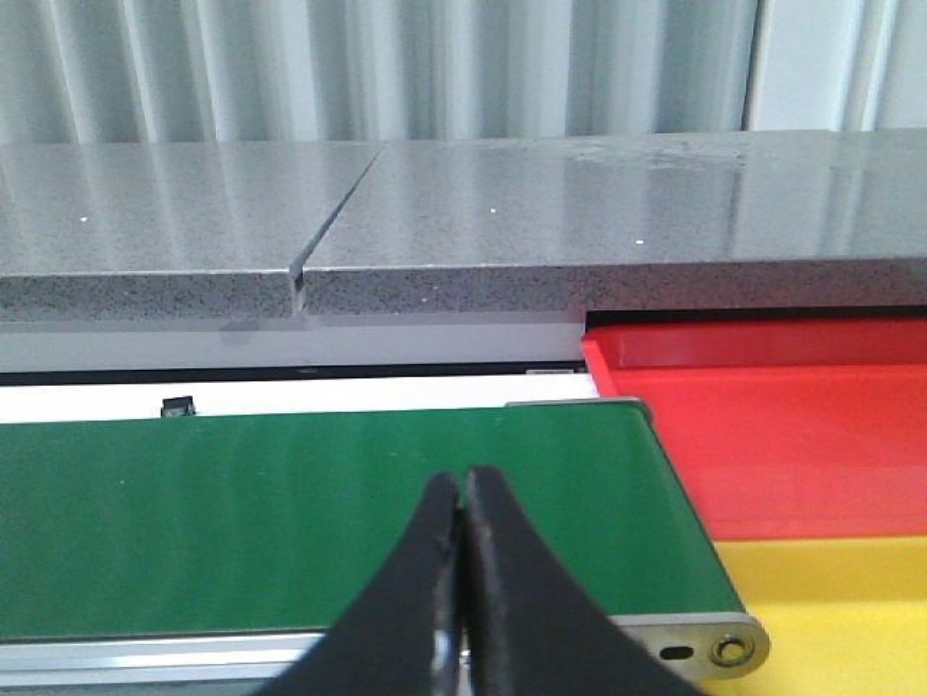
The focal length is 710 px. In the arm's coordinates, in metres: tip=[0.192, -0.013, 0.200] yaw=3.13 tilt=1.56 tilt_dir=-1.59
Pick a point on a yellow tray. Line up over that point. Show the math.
Yellow tray: at (837, 602)
Going straight down, the gripper lands: below the image
Gap right in the image ≈ 0.170 m
Gap up in the image ≈ 0.173 m
Image right, in the arm's axes = (cos(yaw), sin(yaw)) = (cos(3.13), sin(3.13)) = (-1.000, 0.012)
Image up, in the arm's axes = (-sin(yaw), cos(yaw)) = (-0.012, -1.000)
Move = gap right * image right + gap up * image up = 0.170 * (-1.000, 0.012) + 0.173 * (-0.012, -1.000) = (-0.172, -0.171) m
Target = tip + move = (0.192, -0.013) + (-0.172, -0.171) = (0.020, -0.184) m
Distance to move = sqrt((-0.172)^2 + (-0.171)^2) = 0.243 m
Lined up to begin with (within 0.02 m)? 0.243 >= 0.02, so no
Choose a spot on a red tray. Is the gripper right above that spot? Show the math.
Red tray: at (790, 424)
Going straight down, the gripper lands: below the image
Gap right in the image ≈ 0.216 m
Gap up in the image ≈ 0.337 m
Image right, in the arm's axes = (cos(yaw), sin(yaw)) = (cos(3.13), sin(3.13)) = (-1.000, 0.012)
Image up, in the arm's axes = (-sin(yaw), cos(yaw)) = (-0.012, -1.000)
Move = gap right * image right + gap up * image up = 0.216 * (-1.000, 0.012) + 0.337 * (-0.012, -1.000) = (-0.220, -0.334) m
Target = tip + move = (0.192, -0.013) + (-0.220, -0.334) = (-0.028, -0.347) m
Distance to move = sqrt((-0.220)^2 + (-0.334)^2) = 0.400 m
Lined up (within 0.02 m)? 0.400 >= 0.02, so no
